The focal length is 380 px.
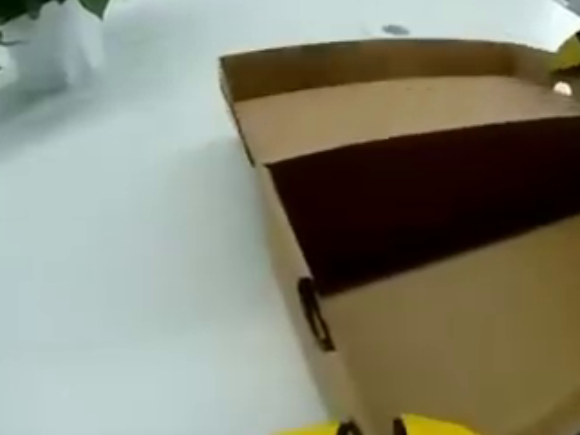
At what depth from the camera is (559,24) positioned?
63.1 centimetres

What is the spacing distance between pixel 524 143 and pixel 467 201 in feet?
0.178

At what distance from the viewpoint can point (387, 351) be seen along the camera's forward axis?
19.4 centimetres

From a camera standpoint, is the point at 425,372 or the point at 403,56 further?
the point at 403,56

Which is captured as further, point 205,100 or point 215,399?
point 205,100

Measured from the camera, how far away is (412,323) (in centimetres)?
20.3

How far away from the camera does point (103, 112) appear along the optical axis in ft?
1.260

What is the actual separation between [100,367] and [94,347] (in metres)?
0.014

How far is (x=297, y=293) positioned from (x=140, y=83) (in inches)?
15.23

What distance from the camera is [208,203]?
0.282 metres

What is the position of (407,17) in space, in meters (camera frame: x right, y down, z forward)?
(0.173, -0.332, 0.540)

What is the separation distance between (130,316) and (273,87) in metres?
0.191

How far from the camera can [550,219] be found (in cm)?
25.0

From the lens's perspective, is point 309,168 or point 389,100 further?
point 389,100

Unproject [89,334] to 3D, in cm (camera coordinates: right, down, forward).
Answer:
(-13.5, 7.1, 21.7)

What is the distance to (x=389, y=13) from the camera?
0.545 m

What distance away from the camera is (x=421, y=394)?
0.169 m

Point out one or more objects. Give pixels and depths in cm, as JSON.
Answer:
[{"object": "shoe box", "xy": [505, 309], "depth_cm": 20.3}, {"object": "white table", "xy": [53, 291], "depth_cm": 24.0}]
